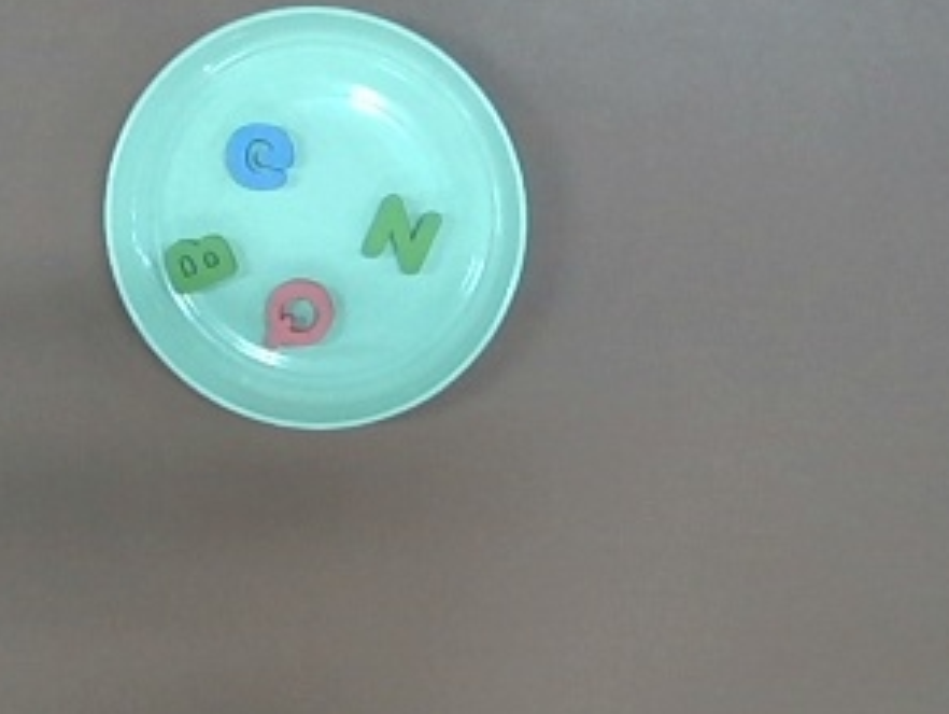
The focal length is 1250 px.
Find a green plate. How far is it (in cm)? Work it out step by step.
Position in the image: (366, 75)
Endpoints: (104, 219), (527, 219)
Apparent size = 527 - 104 = 423 px
Physical size: about 19.9 cm
Depth = focal length * physical size / apparent size = 1250 * 19.9 / 423 = 58.8 cm
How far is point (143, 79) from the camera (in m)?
0.60
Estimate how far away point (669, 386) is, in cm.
62.2
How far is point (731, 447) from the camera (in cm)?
62.7
